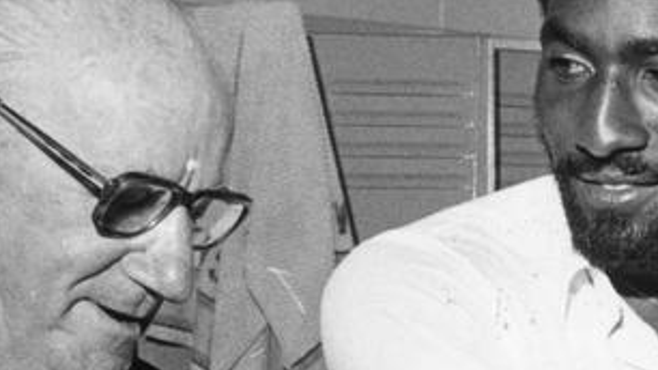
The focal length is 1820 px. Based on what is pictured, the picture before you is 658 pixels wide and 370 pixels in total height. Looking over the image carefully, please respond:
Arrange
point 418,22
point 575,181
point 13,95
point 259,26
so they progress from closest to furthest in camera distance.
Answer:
point 13,95 < point 575,181 < point 259,26 < point 418,22

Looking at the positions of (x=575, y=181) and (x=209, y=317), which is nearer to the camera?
(x=575, y=181)

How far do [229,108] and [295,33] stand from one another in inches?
57.4

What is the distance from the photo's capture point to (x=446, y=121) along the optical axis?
10.7ft

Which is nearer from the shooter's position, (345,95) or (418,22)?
(345,95)

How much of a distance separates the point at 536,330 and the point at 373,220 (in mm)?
1571

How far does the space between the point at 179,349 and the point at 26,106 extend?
1677mm

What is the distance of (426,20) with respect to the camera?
158 inches

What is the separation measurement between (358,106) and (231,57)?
1.74ft

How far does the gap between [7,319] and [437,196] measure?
204 centimetres

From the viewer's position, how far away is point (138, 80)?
1.25m

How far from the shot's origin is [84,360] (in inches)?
51.8

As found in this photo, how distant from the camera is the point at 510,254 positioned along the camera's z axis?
1768 mm

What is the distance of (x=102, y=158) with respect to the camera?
1243mm

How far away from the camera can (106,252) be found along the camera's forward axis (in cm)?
127

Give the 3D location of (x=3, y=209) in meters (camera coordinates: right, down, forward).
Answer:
(-0.22, 0.02, 1.27)

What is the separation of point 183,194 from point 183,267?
60 mm

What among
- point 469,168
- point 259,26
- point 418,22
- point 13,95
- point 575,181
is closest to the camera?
point 13,95

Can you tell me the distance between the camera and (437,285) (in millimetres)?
1674

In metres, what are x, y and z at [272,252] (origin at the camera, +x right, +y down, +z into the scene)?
(-0.09, 0.10, 2.74)

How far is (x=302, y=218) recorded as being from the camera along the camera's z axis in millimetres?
2770

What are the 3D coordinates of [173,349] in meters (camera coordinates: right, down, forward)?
(-0.25, 0.26, 2.88)

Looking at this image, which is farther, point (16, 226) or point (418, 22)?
point (418, 22)
